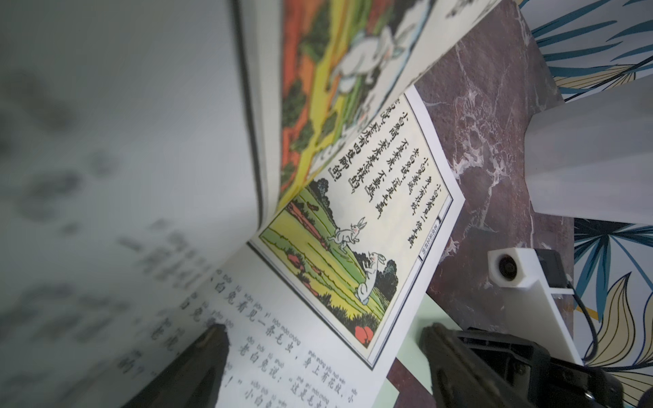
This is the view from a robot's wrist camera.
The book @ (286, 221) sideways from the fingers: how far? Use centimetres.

2.1 cm to the left

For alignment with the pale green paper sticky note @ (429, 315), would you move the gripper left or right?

right

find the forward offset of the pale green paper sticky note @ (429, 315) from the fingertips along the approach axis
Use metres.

0.074 m

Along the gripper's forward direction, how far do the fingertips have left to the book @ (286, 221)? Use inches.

1.7 in

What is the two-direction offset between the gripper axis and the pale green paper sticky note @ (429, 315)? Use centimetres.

9.0 cm to the right / 8.4 cm down

